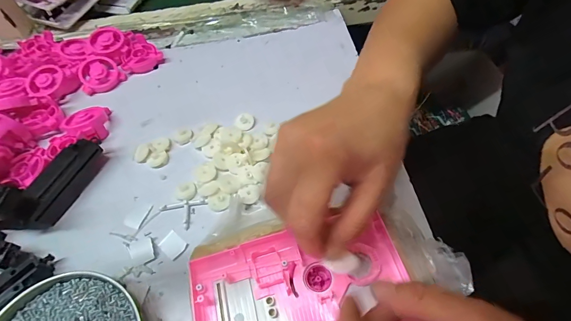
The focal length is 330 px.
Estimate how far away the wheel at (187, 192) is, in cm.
34.2
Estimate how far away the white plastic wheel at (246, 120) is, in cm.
38.5
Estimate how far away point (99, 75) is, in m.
0.43
